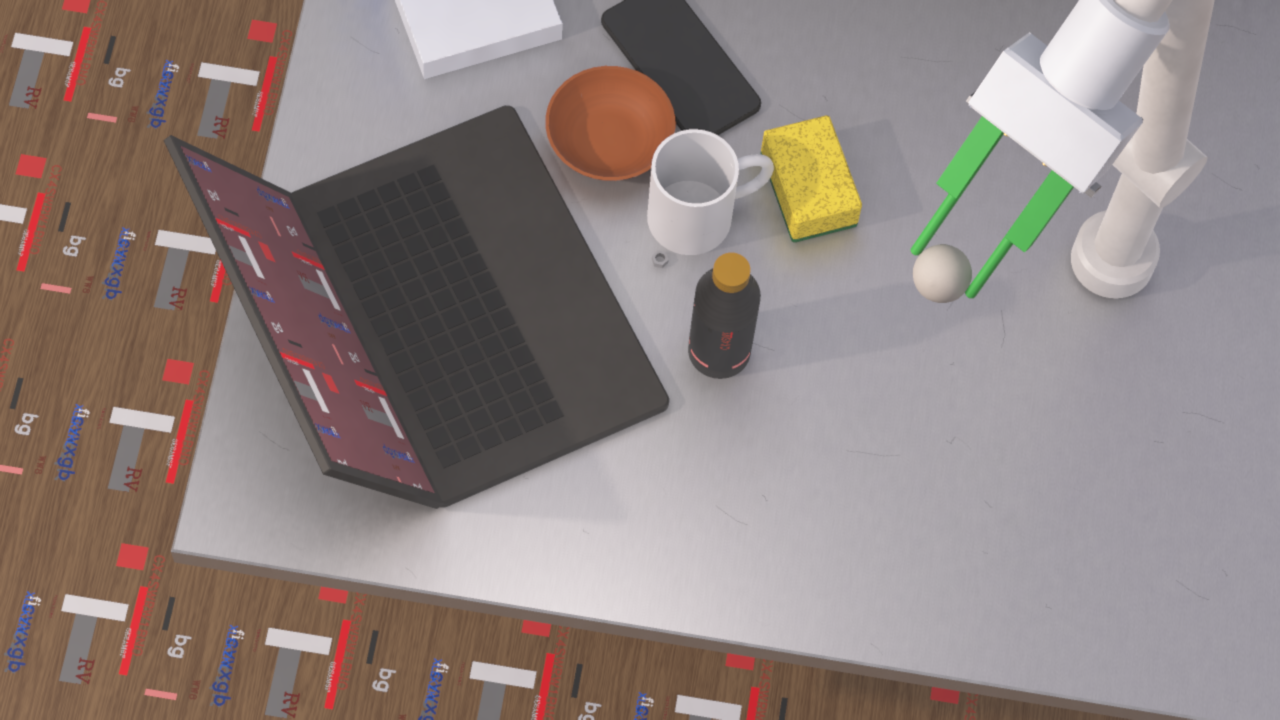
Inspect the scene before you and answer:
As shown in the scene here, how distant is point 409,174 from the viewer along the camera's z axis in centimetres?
249.3

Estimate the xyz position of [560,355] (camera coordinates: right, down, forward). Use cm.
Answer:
(-6.7, -0.4, 242.9)

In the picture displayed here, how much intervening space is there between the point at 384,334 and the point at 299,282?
99 millimetres

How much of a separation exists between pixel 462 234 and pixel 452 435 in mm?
188

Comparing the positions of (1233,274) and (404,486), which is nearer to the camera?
(404,486)

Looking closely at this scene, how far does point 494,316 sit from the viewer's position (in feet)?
8.007

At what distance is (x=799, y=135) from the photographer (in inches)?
98.08

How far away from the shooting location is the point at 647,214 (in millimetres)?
2495

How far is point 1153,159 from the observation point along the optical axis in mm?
2266

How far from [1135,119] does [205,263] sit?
1480mm

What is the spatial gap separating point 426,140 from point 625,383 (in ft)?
0.946

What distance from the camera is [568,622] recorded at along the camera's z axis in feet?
7.750

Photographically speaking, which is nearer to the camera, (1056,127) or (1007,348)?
(1056,127)

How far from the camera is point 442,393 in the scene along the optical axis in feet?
7.906

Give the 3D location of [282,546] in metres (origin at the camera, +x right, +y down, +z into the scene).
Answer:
(-0.295, 0.154, 2.363)

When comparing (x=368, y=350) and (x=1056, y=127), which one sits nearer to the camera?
(x=1056, y=127)

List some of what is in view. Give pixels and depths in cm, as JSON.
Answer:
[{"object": "bowl", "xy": [609, 122], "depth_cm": 253.1}, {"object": "ball", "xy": [942, 273], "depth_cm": 205.5}]

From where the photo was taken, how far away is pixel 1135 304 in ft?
8.146
